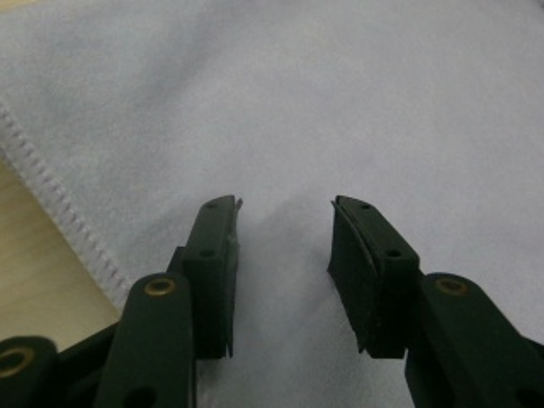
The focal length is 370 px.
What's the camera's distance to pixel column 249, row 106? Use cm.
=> 15.5 centimeters
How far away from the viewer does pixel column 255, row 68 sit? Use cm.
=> 16.8 centimeters
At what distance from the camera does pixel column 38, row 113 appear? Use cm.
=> 9.8 centimeters
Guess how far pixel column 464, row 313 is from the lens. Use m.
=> 0.065 meters
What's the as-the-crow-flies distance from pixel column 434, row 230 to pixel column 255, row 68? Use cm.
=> 10.4 centimeters
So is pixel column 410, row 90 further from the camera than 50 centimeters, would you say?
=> No
